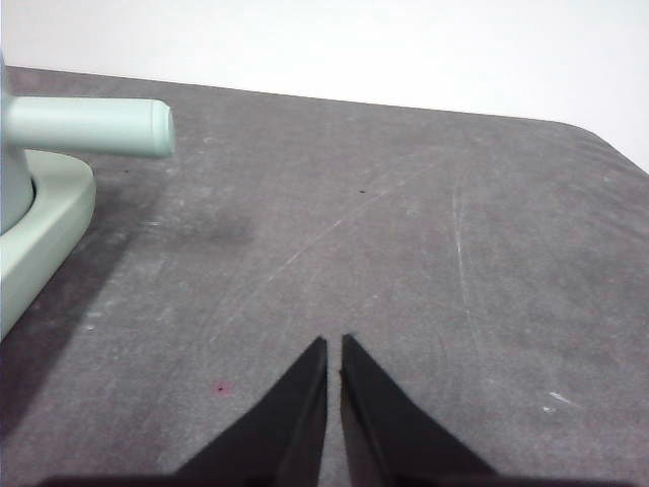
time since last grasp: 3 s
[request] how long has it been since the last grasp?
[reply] 3 seconds
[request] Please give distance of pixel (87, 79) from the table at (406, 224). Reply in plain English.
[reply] About 50.5 centimetres apart.
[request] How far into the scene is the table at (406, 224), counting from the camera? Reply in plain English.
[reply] 41.3 centimetres from the camera.
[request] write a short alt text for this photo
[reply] a pale mint object sits at the left edge of a scuffed gray surface, with dark gripper fingers at the bottom.
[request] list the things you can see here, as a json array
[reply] ["gray scuffed surface", "pale mint green object with a rounded arm", "dark gripper fingers", "white background"]
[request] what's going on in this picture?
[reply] a gripper's dark fingers point out over a mostly empty, scratched gray surface, with part of a pale green object on the left.
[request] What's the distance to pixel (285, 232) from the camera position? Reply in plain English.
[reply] Somewhere near 37.9 centimetres.
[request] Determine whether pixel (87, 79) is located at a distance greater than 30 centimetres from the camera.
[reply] Yes
